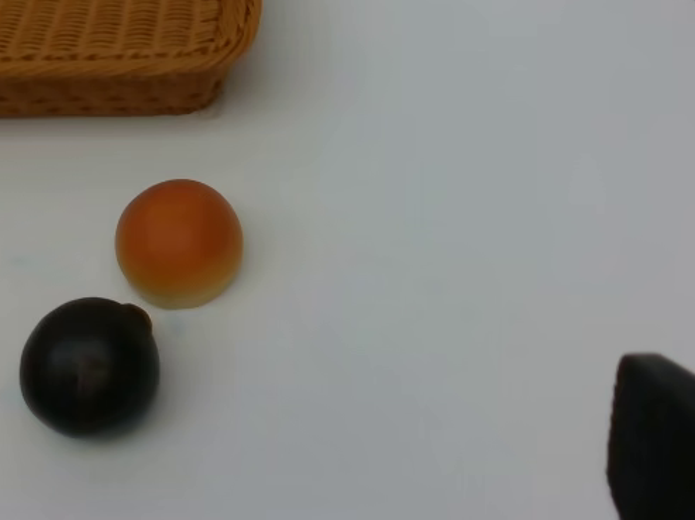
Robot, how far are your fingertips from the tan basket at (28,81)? 417 millimetres
